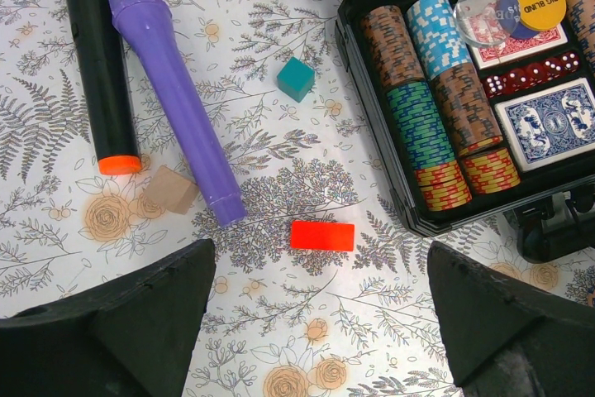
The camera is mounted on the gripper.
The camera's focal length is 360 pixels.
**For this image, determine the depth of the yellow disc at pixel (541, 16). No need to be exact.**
32 centimetres

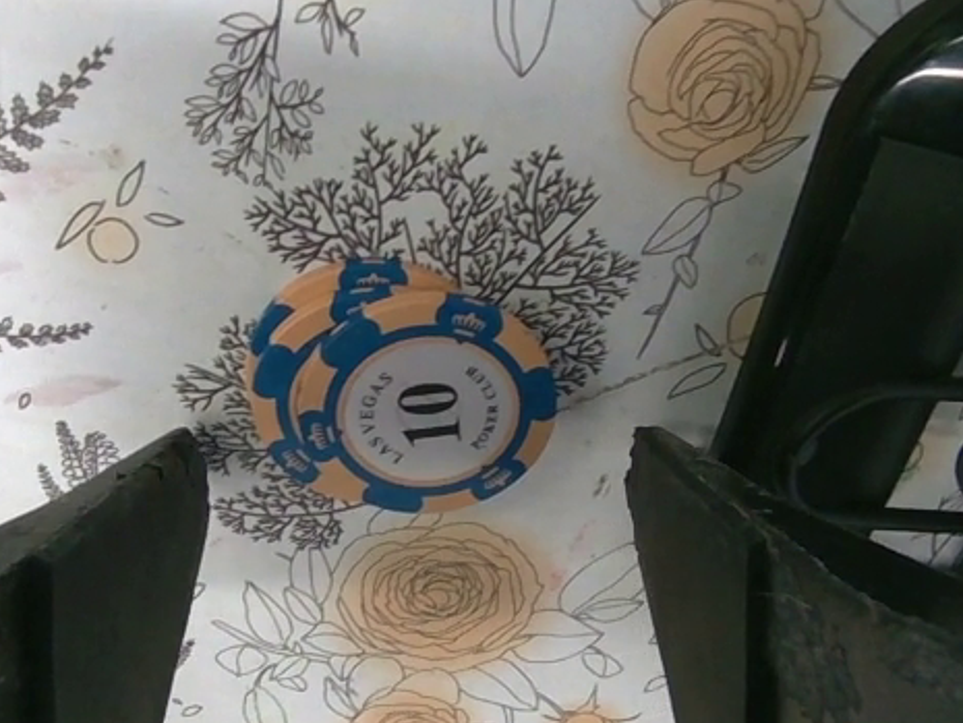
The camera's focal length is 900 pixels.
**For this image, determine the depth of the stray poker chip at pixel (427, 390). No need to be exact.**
14 centimetres

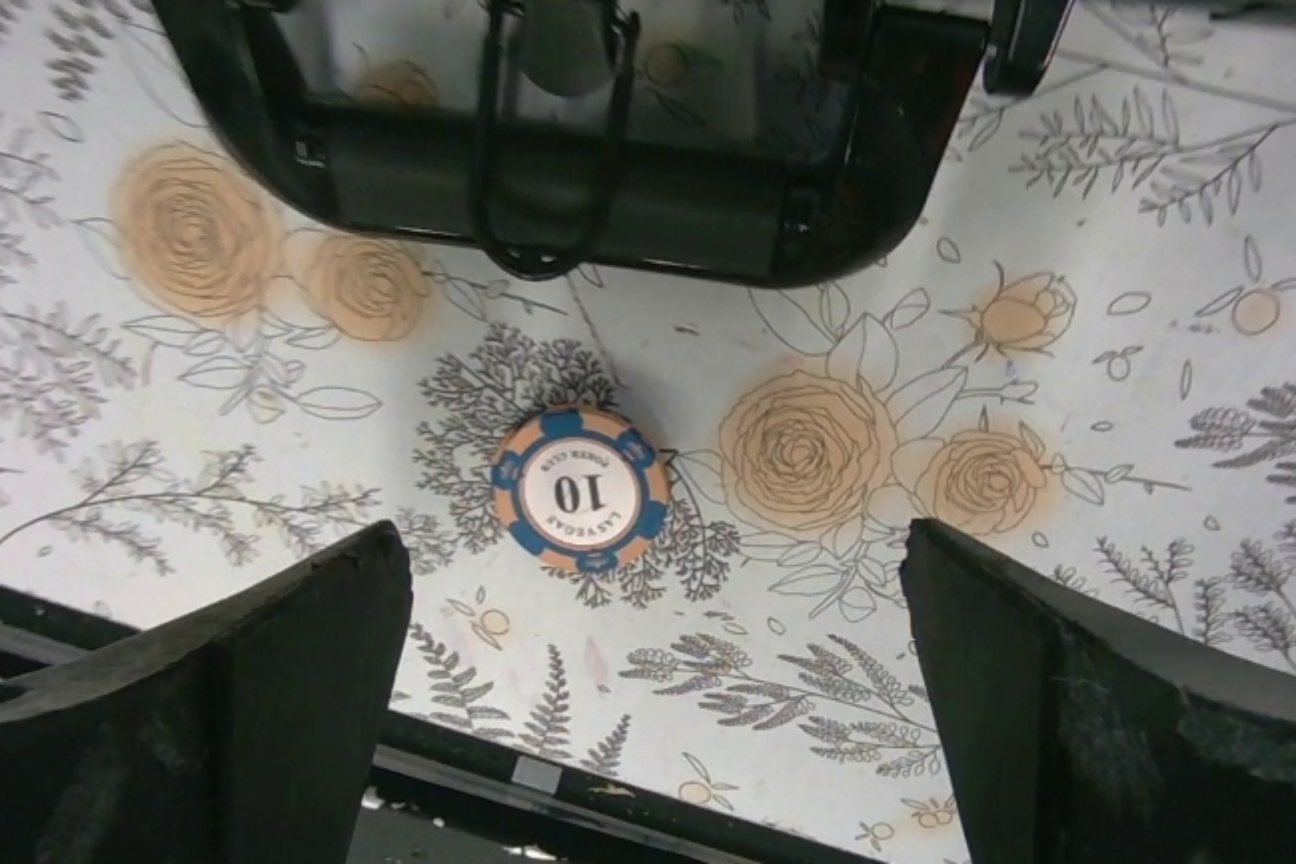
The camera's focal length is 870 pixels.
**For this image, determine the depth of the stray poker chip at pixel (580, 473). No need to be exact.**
20 centimetres

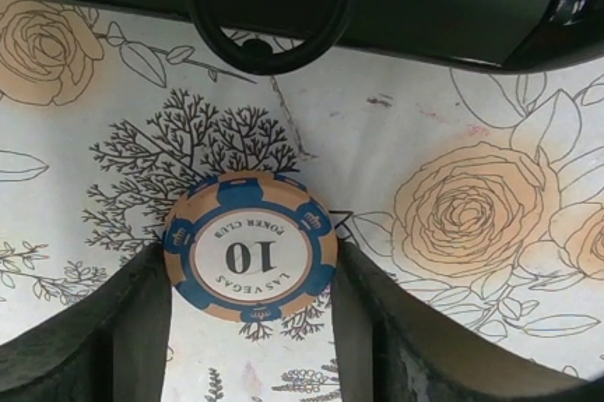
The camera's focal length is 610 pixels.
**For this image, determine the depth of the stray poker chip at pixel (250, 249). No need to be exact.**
14 centimetres

